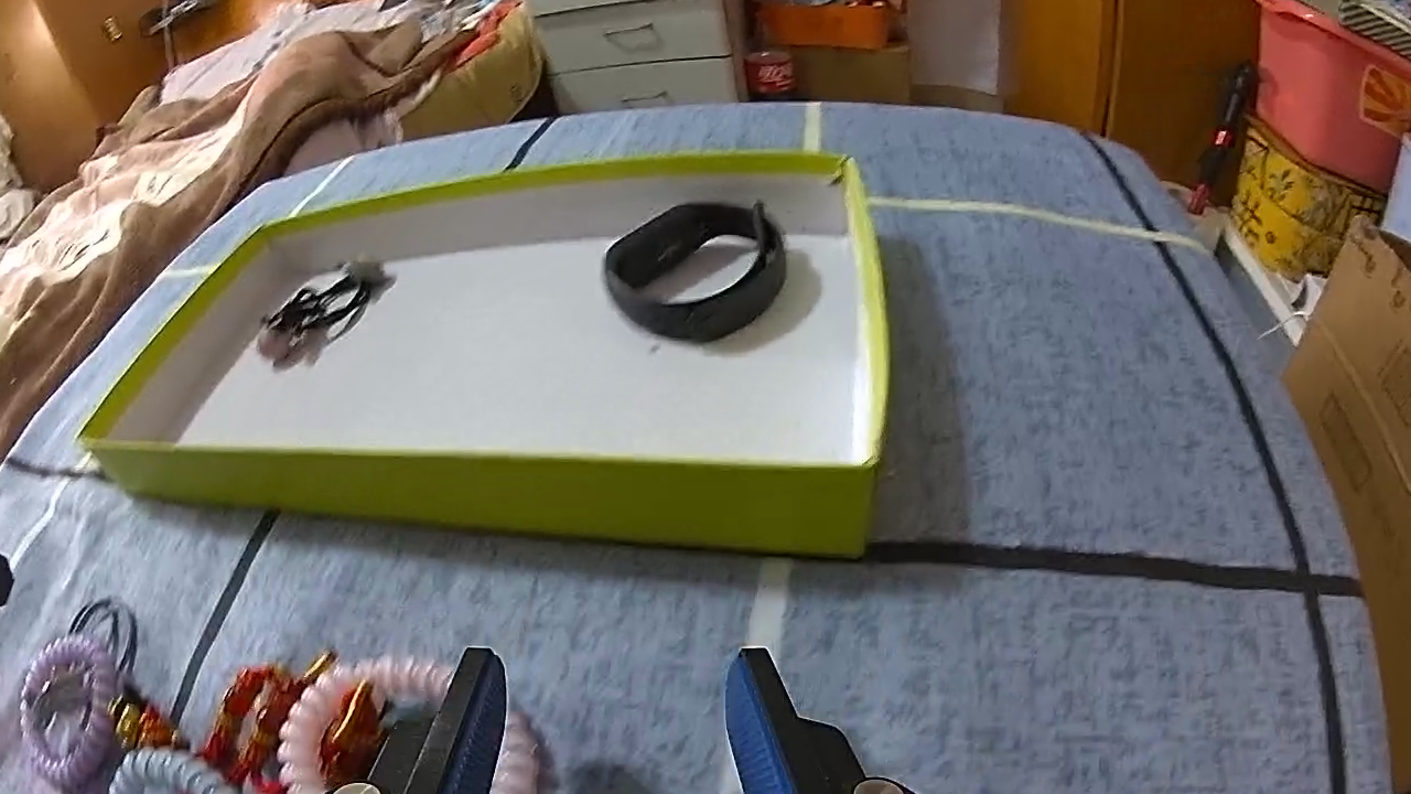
Prompt: will need to grip the black wristband seen at (655, 248), how wide is it
I need it in mm.
Response: 59 millimetres or so.

Prompt: Distance, the black wristband seen at (655, 248) to the lime-green tray seen at (495, 393), in mm?
Response: Around 74 millimetres.

